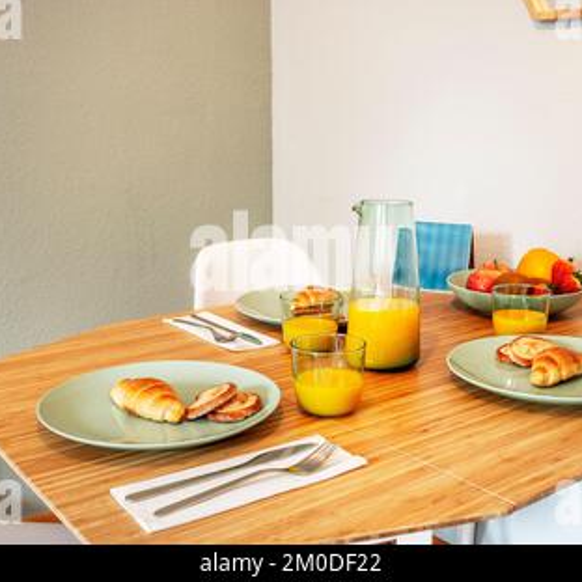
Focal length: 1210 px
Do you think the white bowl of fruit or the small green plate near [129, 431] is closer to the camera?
small green plate

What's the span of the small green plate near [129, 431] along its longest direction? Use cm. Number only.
25.6

